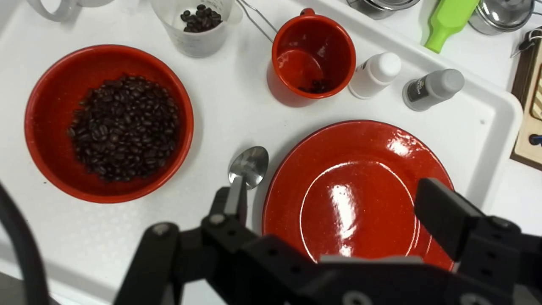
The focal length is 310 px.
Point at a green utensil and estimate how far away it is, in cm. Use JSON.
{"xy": [445, 23], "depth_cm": 41.4}
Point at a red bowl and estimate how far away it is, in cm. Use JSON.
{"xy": [96, 64], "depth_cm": 33.0}
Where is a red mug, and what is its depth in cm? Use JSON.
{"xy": [313, 53], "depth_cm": 38.9}
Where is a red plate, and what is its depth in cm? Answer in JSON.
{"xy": [339, 206], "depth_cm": 39.9}
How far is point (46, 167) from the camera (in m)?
0.306
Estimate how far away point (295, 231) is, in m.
0.384
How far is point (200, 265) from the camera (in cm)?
11.2
